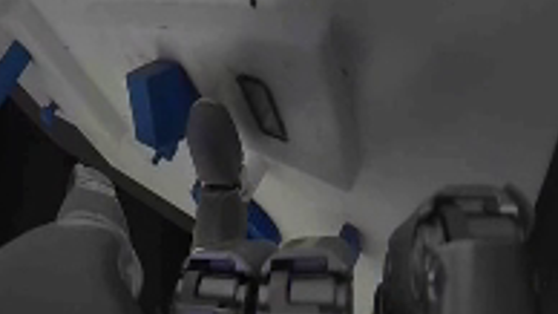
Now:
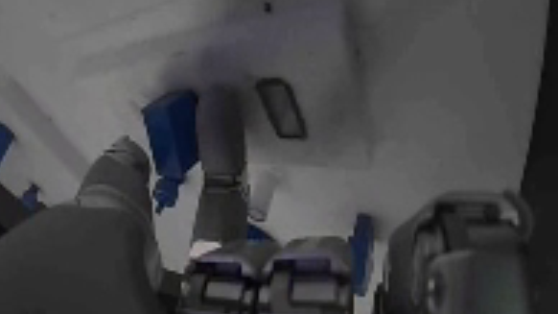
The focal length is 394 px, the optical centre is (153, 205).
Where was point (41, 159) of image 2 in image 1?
[57, 85]
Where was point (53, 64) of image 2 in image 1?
[63, 0]
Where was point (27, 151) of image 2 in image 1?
[44, 73]
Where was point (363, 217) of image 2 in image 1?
[348, 225]
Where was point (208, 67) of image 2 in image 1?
[196, 49]
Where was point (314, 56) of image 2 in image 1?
[292, 67]
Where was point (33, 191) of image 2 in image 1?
[52, 108]
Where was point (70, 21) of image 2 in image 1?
out of view
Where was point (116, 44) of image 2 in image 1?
out of view
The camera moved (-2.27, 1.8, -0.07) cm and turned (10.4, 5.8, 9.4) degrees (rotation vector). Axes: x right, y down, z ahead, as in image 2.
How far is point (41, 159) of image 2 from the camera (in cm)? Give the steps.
Match in image 1: (57, 85)
Lens distortion: too large to triangulate
Depth by eye ≈ 25.5 cm
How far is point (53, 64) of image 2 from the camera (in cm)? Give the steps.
Match in image 1: (63, 0)
Lens distortion: too large to triangulate
Depth by eye ≈ 18.5 cm
